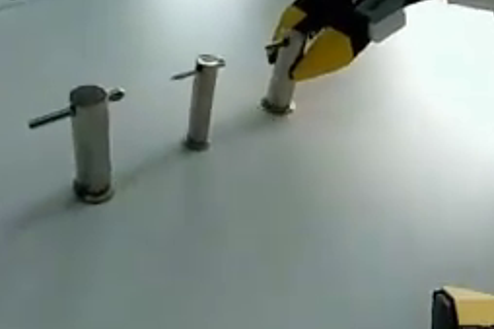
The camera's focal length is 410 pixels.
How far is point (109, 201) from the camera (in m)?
0.228
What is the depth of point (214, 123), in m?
0.302
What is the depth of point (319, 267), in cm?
20.3
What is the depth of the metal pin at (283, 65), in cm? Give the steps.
Real span ≈ 6.6 cm
Edge pixels: (275, 114), (290, 31)
Apparent span = √((290 − 275)² + (114 − 31)²) = 84 px
Depth = focal length × real span / apparent span = 410 × 6.6 / 84 = 32.2 cm
